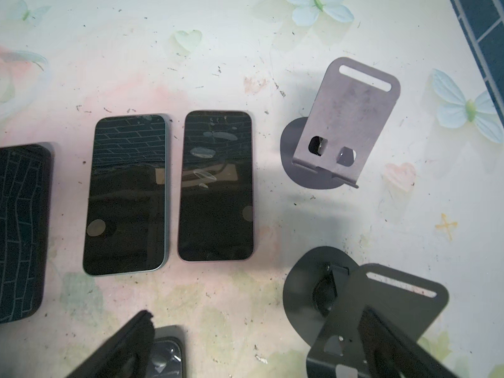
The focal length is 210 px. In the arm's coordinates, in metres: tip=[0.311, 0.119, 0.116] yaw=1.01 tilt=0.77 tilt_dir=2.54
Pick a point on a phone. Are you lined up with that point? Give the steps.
Phone: pixel (215, 209)
Where the gripper would land if lowered vertically: (246, 293)
Error right in the image ~ -0.030 m
Error up in the image ~ 0.070 m
Image right, in the arm's axes = (cos(yaw), sin(yaw)) = (cos(1.01), sin(1.01)) = (0.532, 0.847)
Image up, in the arm's axes = (-sin(yaw), cos(yaw)) = (-0.847, 0.532)
Move = error right * image right + error up * image up = -0.030 * (0.532, 0.847) + 0.070 * (-0.847, 0.532) = (-0.075, 0.012) m
Target = tip + move = (0.311, 0.119) + (-0.075, 0.012) = (0.236, 0.131) m
Length of the move = sqrt((-0.075)**2 + 0.012**2) = 0.076 m
Lined up (within 0.02 m)? 0.076 >= 0.02, so no
